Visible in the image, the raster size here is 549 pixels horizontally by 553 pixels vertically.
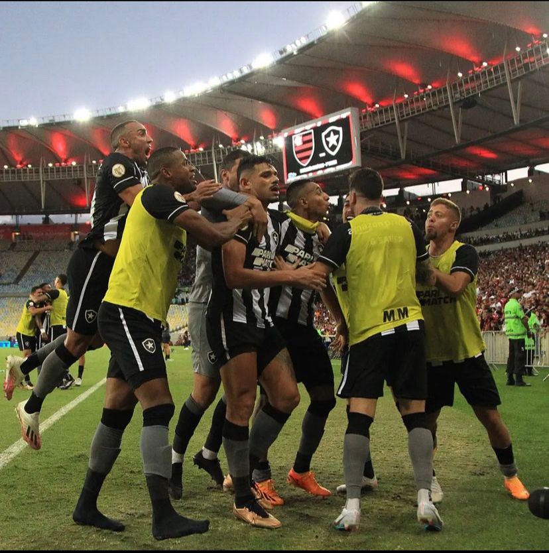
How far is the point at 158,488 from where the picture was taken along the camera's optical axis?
11.0 feet

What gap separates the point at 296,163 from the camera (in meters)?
33.4

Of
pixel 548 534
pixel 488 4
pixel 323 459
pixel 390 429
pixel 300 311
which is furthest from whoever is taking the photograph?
pixel 488 4

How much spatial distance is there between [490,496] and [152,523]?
216 centimetres

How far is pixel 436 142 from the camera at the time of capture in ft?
144

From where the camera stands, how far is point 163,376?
11.3 feet

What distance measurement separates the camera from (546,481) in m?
4.42

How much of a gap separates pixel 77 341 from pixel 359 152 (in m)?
27.1

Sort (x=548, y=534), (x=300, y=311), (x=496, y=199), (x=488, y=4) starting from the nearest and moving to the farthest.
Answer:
(x=548, y=534), (x=300, y=311), (x=488, y=4), (x=496, y=199)

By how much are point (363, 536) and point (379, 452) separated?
246 centimetres

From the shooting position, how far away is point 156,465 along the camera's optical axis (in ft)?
11.1

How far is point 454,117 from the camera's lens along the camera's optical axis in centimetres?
3447

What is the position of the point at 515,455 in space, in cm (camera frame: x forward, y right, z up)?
(543, 208, -154)

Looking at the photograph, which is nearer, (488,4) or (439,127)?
(488,4)

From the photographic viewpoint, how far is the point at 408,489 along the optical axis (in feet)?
14.3

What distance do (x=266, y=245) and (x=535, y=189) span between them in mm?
44274

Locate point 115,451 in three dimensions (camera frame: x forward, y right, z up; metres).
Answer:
(3.72, -0.94, -1.03)

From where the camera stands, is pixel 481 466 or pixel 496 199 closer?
pixel 481 466

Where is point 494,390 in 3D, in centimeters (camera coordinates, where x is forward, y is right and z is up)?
(425, 149, -77)

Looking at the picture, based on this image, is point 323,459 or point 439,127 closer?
point 323,459

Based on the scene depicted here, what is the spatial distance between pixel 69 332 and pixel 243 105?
40314 mm

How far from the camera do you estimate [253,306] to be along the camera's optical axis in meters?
3.91

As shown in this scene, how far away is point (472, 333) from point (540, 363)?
12.4m
